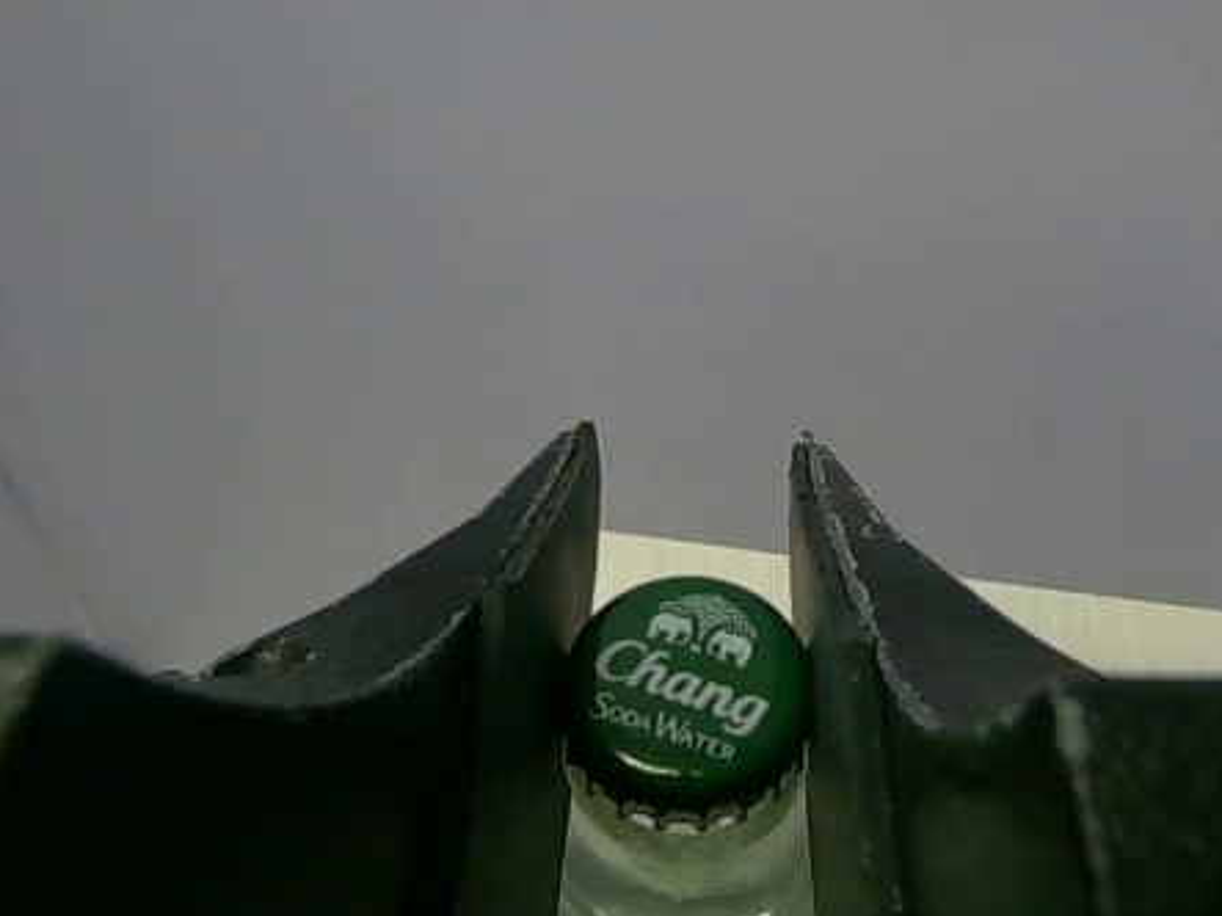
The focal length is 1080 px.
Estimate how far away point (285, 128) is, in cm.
38.7
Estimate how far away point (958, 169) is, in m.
0.362
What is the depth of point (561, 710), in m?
0.100
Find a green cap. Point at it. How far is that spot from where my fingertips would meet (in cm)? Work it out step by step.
Where the fingertips would meet: at (700, 464), depth: about 14.9 cm
Green cap: at (688, 671), depth: about 11.5 cm
Forward = object depth - fingertip depth = 11.5 - 14.9 = -3.4 cm
Right of the fingertips: about 0.0 cm
Down from the fingertips: about 1.8 cm
Straight-line distance = sqrt(forward^2 + right^2 + down^2) = sqrt((-3.4)^2 + 0.0^2 + 1.8^2) = 3.8 cm
